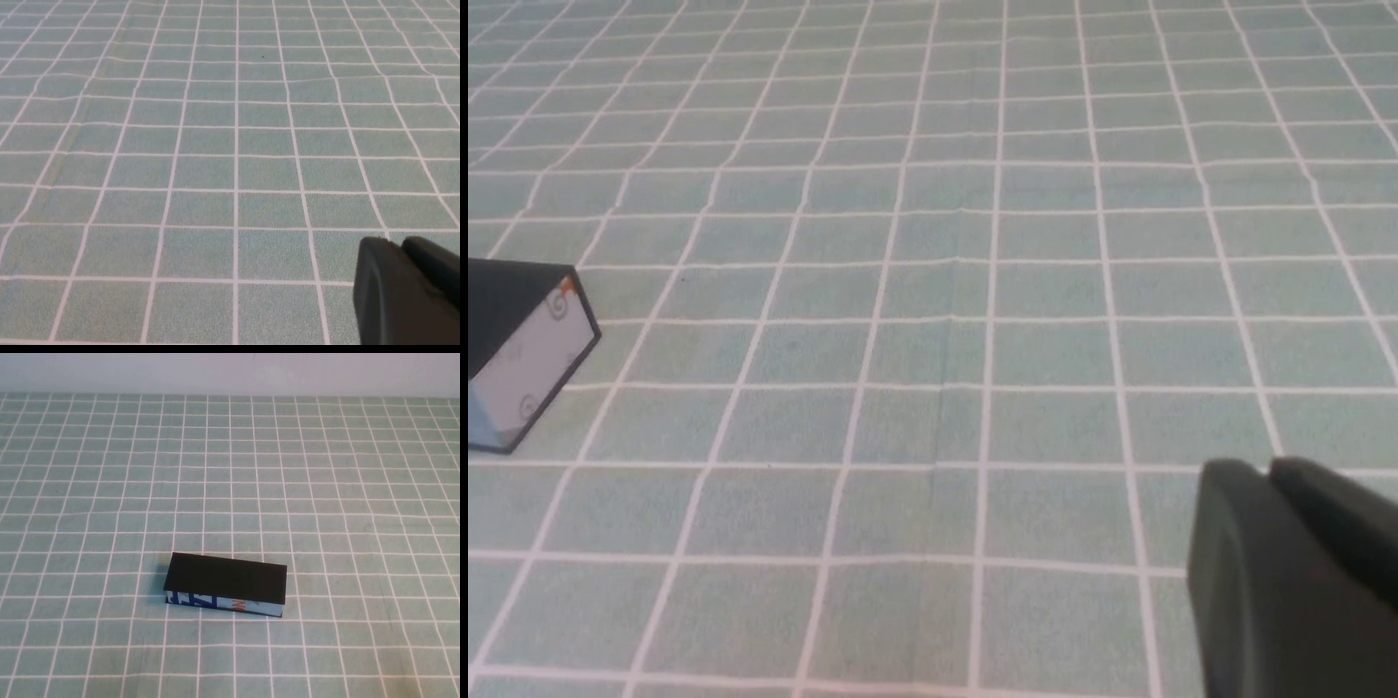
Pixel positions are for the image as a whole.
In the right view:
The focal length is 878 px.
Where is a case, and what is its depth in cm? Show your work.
Location: (525, 354)
Opposite edges: (534, 263), (534, 422)
Size in the image = 422 - 263 = 159 px
True size ≈ 6.4 cm
Distance from the camera = focal length * true size / size in the image = 878 * 6.4 / 159 = 35.3 cm
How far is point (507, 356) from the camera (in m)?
0.319
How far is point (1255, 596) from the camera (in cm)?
8.5
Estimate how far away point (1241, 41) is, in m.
0.536
